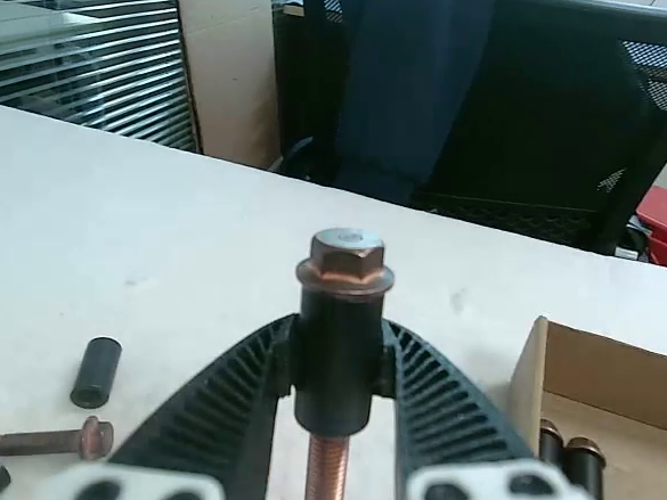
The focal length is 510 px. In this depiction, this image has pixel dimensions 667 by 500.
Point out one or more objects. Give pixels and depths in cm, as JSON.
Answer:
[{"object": "black sleeve", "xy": [339, 373], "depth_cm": 12.0}, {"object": "bolt", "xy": [344, 264], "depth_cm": 11.2}]

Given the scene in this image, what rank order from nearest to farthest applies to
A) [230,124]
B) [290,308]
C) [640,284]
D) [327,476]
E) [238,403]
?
1. [238,403]
2. [327,476]
3. [290,308]
4. [640,284]
5. [230,124]

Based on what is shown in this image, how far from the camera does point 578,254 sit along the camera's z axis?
0.432 meters

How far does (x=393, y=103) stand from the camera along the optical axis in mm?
484

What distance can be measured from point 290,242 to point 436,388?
31.7 centimetres

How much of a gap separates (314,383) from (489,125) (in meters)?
0.498

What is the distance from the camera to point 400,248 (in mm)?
417

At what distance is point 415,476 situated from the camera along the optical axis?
78mm

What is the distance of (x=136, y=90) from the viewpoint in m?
1.023

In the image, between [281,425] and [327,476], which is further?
[281,425]

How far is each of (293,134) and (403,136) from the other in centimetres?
119.1

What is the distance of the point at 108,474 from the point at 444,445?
5.2cm

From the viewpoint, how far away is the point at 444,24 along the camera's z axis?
1.478 feet

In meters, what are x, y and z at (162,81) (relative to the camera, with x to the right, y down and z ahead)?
(-0.354, -0.350, 1.083)

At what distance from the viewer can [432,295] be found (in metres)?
0.367

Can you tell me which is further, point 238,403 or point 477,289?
point 477,289

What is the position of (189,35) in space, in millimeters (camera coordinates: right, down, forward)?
(-300, -448, 1090)

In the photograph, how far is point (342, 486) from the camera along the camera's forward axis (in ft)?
0.453
